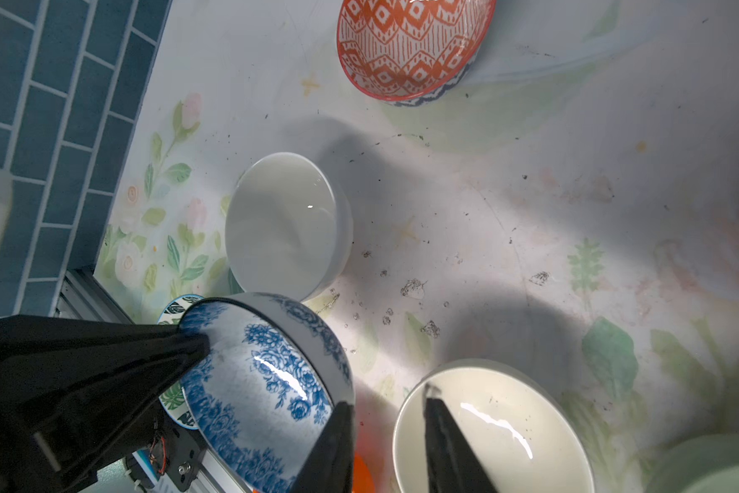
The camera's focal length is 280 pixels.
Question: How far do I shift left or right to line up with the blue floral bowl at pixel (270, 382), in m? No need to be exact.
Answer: Left 0.07 metres.

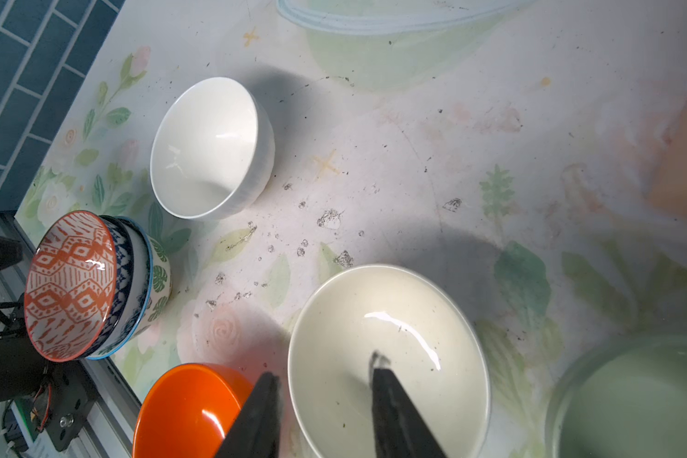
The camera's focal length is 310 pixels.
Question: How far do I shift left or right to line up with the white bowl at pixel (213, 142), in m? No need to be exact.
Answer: Left 0.10 metres.

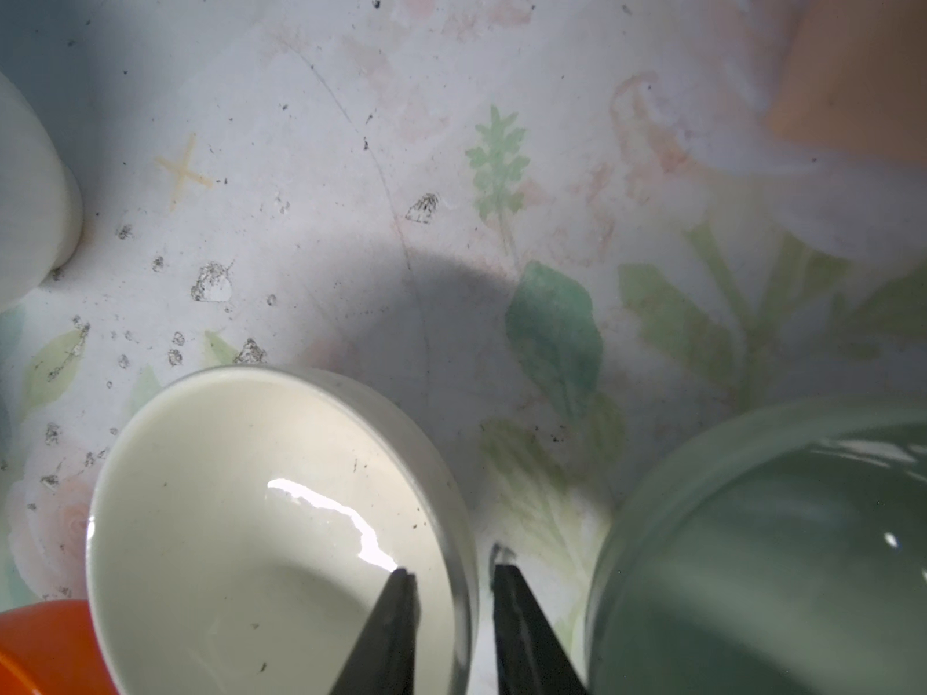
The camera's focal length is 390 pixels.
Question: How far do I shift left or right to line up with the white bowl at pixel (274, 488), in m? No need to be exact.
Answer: Left 0.06 metres.

